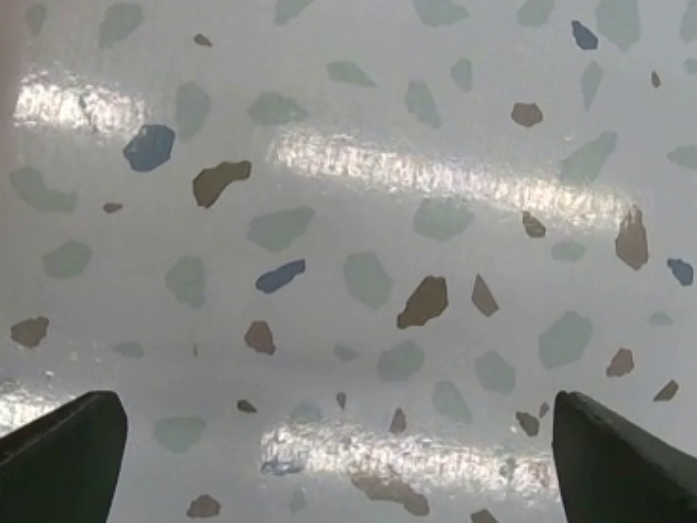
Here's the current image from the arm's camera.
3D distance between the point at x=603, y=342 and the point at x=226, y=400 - 125 millimeters
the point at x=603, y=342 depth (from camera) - 243 millimeters
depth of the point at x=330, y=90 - 226 millimeters
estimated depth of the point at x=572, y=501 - 131 millimeters
